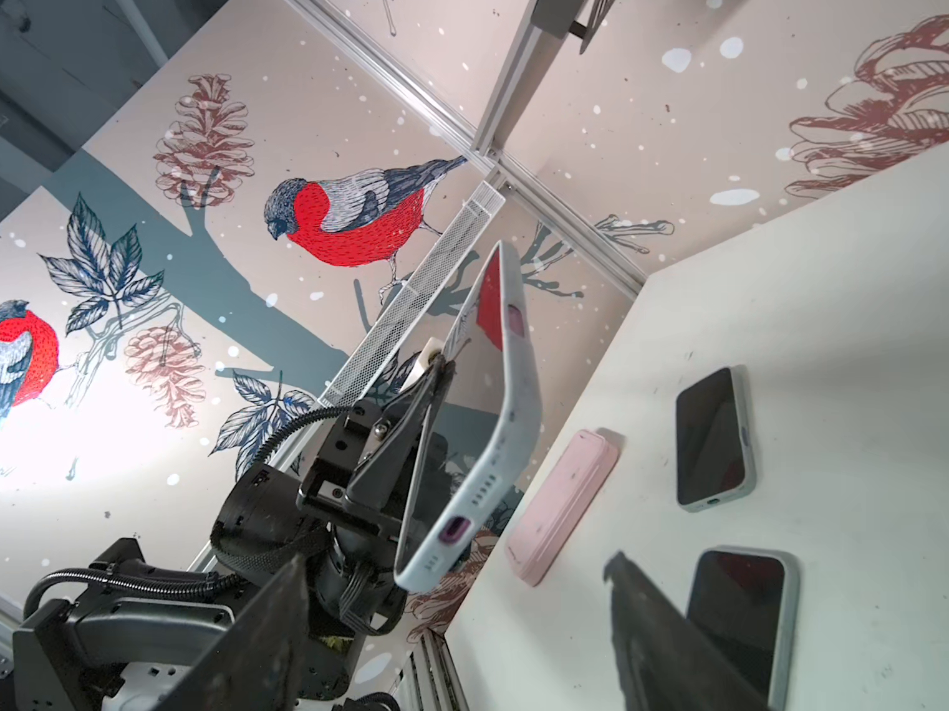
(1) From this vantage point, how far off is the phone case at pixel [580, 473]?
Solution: Around 55.5 centimetres.
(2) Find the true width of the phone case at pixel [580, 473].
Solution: It's about 6.9 centimetres across.
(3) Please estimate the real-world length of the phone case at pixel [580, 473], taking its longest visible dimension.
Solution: 20.0 centimetres end to end.
